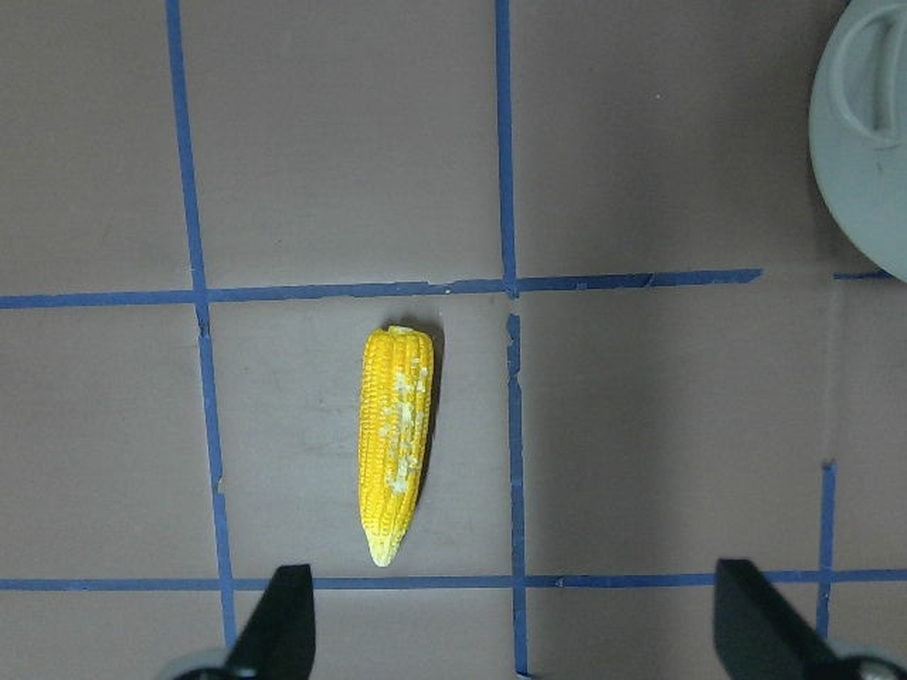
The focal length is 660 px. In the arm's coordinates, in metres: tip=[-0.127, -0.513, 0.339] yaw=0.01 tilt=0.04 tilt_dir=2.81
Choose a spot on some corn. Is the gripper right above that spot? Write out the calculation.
Corn: at (398, 361)
Going straight down, the gripper lands at: (495, 373)
Gap right in the image ≈ -0.067 m
Gap up in the image ≈ 0.016 m
Image right, in the arm's axes = (cos(yaw), sin(yaw)) = (cos(0.01), sin(0.01)) = (1.000, 0.010)
Image up, in the arm's axes = (-sin(yaw), cos(yaw)) = (-0.010, 1.000)
Move = gap right × image right + gap up × image up = -0.067 × (1.000, 0.010) + 0.016 × (-0.010, 1.000) = (-0.067, 0.015) m
New position = tip + move = (-0.127, -0.513) + (-0.067, 0.015) = (-0.194, -0.498) m
Length of the move = √((-0.067)² + 0.015²) = 0.069 m
Lined up (within 0.02 m)? 0.069 ≥ 0.02, so no
